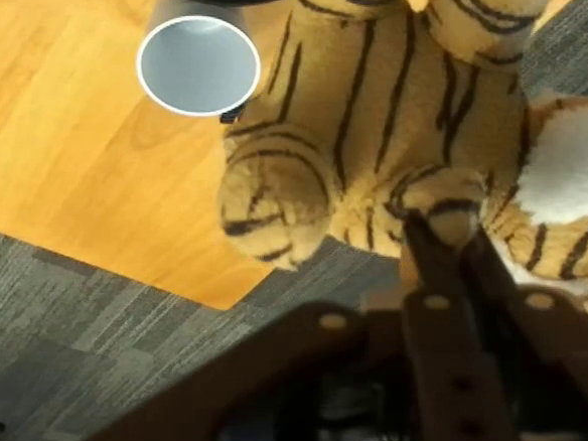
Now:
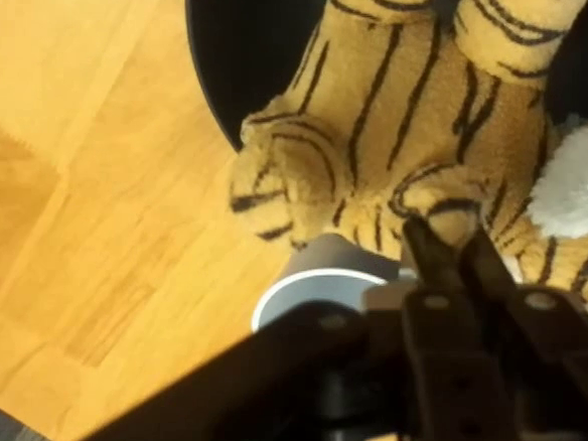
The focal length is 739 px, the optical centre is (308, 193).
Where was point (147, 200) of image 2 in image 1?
[22, 1]
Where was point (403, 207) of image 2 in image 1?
moved
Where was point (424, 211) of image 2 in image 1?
moved
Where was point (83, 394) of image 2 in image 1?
out of view
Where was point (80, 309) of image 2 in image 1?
out of view
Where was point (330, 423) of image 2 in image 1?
on the gripper
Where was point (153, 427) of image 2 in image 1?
on the gripper
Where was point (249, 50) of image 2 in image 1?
out of view
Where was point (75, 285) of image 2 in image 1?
out of view
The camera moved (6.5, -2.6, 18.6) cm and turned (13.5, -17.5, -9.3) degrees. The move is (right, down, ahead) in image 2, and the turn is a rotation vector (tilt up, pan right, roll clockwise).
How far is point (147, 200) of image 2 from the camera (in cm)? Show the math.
In image 1: (22, 1)
Lens distortion: small
With the camera's turn undone = (22, 1) rotated by (-13.5, 17.5, 9.3) degrees = (284, 164)
Parallax in x = 284 - 147 = 137 px
Pixels from centre = 284 - 308 = -24 px
Depth = (focal length · move right - pixels from centre · move ahead) / parallax = (739 · 6.5 - (-24) · 18.6) / 137 = (4803.5 - (-446.4)) / 137 = 5249.9 / 137 = 38.3 cm
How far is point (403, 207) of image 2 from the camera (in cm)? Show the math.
In image 1: it moved, so can't triangulate
Estimated depth ≈ 16.4 cm
